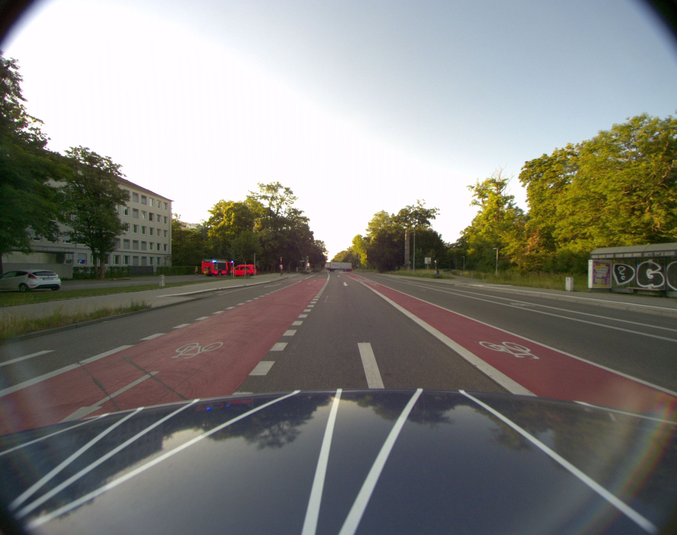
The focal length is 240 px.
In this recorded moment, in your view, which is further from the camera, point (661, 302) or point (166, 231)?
point (166, 231)

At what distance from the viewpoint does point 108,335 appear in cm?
639

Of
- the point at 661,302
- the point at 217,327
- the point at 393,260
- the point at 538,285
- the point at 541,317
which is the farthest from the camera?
the point at 393,260

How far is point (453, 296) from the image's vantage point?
46.4ft

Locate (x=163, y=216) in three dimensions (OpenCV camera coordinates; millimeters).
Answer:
(-40603, -12304, 54749)

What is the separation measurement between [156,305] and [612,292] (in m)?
26.8

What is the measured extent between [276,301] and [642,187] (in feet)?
103

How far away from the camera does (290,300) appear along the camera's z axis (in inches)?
476

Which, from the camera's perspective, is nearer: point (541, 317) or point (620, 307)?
point (541, 317)

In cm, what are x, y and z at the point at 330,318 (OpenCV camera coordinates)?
(-31, 160, 784)

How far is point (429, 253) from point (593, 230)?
36.4m

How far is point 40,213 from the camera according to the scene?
1406 centimetres

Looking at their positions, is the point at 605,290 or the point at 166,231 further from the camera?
the point at 166,231

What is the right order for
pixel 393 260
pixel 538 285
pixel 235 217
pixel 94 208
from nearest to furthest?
1. pixel 538 285
2. pixel 94 208
3. pixel 235 217
4. pixel 393 260

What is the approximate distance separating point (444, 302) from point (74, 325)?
545 inches

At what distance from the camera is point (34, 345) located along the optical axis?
5654 mm

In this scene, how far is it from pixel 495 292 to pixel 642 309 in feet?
24.4

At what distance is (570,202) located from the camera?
26.1 meters

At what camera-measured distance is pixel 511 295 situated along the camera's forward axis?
1559 cm

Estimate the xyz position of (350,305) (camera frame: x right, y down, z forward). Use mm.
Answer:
(487, 1552, 10535)

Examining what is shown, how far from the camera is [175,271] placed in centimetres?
4672

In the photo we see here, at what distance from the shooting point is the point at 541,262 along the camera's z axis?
95.0 feet

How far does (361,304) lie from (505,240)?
3164 centimetres
